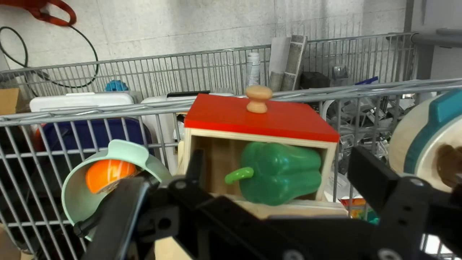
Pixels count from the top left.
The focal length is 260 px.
Find the true width of the glossy green bell-pepper toy at <278, 175>. (Unit: centimeters) Round it. -> Around 4 cm across.
Estimate the distance from the camera to the glossy green bell-pepper toy at <278, 175>. (Unit: centimeters) Round it. -> Depth: 17 cm.
Work out how long the glossy green bell-pepper toy at <278, 175> is. (Unit: centimeters) Round it. -> I make the glossy green bell-pepper toy at <278, 175> about 6 cm.
